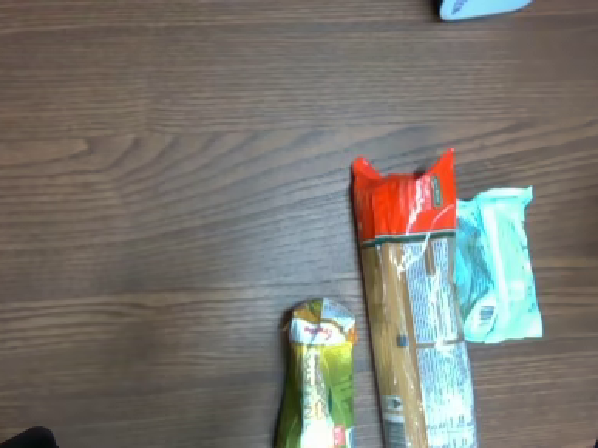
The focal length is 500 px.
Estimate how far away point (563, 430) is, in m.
0.43
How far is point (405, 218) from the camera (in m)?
0.37
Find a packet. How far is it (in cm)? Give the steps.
Position in the image: (404, 203)
Edge pixels: (374, 358), (466, 347)
Size in pixels = sqrt((466 - 374)^2 + (358 - 347)^2) = 93 px
Real size ≈ 6.9 cm
Distance from the camera = focal length * real size / size in pixels = 500 * 6.9 / 93 = 37.1 cm
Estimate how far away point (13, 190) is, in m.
0.38
